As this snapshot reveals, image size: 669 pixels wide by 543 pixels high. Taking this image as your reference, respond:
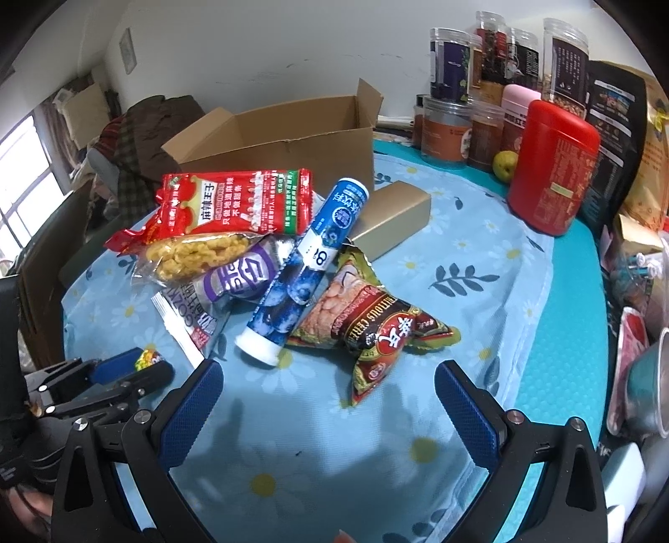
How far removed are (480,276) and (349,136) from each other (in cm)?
18.5

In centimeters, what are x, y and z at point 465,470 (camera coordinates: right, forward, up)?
(7.5, 10.1, -10.4)

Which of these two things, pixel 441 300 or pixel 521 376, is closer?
pixel 521 376

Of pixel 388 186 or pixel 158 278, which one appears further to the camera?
pixel 388 186

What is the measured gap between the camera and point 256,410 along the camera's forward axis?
14.8 cm

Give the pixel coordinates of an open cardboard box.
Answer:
(284, 134)

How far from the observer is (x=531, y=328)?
15.0cm

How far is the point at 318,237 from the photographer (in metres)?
0.169

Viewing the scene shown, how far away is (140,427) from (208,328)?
115 millimetres

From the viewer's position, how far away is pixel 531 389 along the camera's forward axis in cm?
12.3

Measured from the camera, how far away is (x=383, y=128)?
483mm

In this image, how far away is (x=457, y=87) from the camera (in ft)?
0.791

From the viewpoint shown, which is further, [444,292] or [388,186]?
[388,186]

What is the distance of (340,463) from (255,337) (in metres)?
0.091

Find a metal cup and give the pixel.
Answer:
(652, 389)

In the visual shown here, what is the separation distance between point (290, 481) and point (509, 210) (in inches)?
13.97

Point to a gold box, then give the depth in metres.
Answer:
(388, 217), 0.206 metres

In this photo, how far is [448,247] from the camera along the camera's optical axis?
0.736 ft

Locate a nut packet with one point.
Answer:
(367, 322)

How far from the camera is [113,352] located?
17.9 centimetres

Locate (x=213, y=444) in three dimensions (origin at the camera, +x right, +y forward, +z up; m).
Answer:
(-0.076, 0.131, -0.103)

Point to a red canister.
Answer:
(551, 167)
